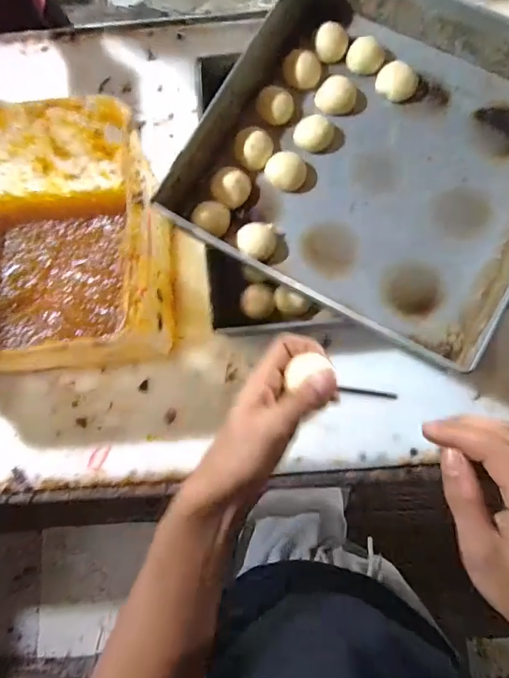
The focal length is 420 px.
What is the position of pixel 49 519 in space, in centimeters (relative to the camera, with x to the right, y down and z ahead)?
(-70.8, 62.9, 157.1)

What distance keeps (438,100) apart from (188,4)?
173.1 cm

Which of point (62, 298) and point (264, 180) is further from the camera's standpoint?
point (62, 298)

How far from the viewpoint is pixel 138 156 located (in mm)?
521

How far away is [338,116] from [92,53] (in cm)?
43.4

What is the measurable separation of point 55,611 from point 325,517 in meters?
1.301

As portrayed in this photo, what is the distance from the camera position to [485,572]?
279 millimetres

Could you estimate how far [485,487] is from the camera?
11.44 inches

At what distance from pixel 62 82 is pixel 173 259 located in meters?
0.374

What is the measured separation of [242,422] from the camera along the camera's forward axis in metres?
0.322

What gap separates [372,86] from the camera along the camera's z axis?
0.558 m

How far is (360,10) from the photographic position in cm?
57.6

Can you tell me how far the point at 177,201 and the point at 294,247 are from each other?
157mm

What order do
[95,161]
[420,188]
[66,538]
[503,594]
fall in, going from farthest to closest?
[66,538] → [95,161] → [420,188] → [503,594]

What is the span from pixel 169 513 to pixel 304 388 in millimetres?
146

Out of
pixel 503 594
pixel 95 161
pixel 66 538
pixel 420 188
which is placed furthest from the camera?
pixel 66 538

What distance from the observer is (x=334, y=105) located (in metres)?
0.549

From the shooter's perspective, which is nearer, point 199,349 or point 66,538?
point 199,349

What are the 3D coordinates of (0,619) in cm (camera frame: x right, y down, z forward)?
(-84.0, 93.6, 152.6)

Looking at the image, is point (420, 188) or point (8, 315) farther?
point (8, 315)

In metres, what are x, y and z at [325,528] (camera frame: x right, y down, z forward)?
(0.126, 0.324, 0.728)

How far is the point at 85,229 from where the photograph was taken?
0.640 meters

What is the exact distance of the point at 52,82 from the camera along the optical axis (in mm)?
715
